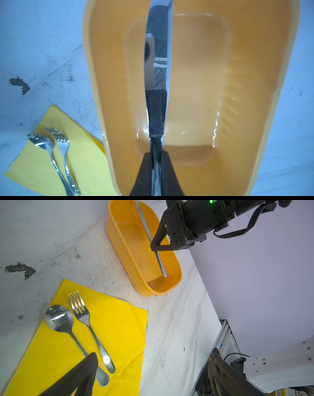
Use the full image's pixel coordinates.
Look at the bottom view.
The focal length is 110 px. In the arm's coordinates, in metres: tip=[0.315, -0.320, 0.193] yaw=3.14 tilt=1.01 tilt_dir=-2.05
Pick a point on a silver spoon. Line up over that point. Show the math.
Silver spoon: at (59, 318)
Where the gripper would land: (102, 352)
Error right in the image ≈ -0.079 m
Error up in the image ≈ 0.050 m
Image right, in the arm's axes = (cos(yaw), sin(yaw)) = (cos(3.14), sin(3.14)) = (-1.000, 0.002)
Image up, in the arm's axes = (-sin(yaw), cos(yaw)) = (-0.002, -1.000)
Move = error right × image right + error up × image up = -0.079 × (-1.000, 0.002) + 0.050 × (-0.002, -1.000) = (0.079, -0.050) m
Goal = tip + move = (0.315, -0.320) + (0.079, -0.050) = (0.394, -0.370) m
Distance to move = √(0.079² + (-0.050)²) = 0.093 m
Lined up before the move (within 0.02 m)? 0.093 ≥ 0.02, so no
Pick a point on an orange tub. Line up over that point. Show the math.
Orange tub: at (119, 242)
Where the gripper would land: (102, 352)
Error right in the image ≈ -0.010 m (measured in the arm's xy plane; from this camera angle, the point appears right of the landing spot)
Error up in the image ≈ 0.219 m
Image right, in the arm's axes = (cos(yaw), sin(yaw)) = (cos(3.14), sin(3.14)) = (-1.000, 0.002)
Image up, in the arm's axes = (-sin(yaw), cos(yaw)) = (-0.002, -1.000)
Move = error right × image right + error up × image up = -0.010 × (-1.000, 0.002) + 0.219 × (-0.002, -1.000) = (0.010, -0.219) m
Goal = tip + move = (0.315, -0.320) + (0.010, -0.219) = (0.325, -0.539) m
Distance to move = √(0.010² + (-0.219)²) = 0.219 m
Lined up before the move (within 0.02 m)? 0.219 ≥ 0.02, so no
